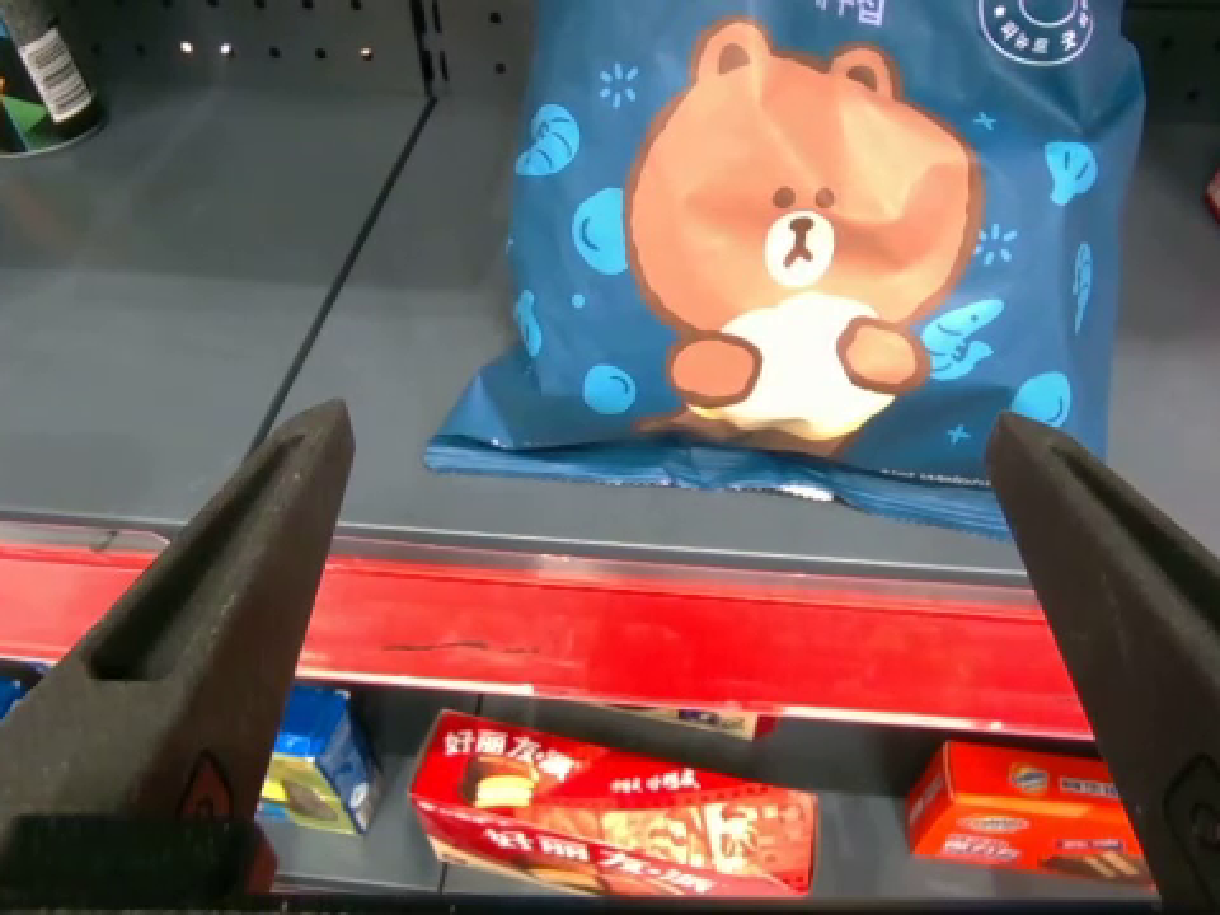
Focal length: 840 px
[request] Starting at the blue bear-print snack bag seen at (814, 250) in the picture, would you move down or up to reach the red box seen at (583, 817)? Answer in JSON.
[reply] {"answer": "down"}
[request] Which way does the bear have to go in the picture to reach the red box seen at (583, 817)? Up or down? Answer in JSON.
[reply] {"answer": "down"}
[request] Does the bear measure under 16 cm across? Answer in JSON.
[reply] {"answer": true}
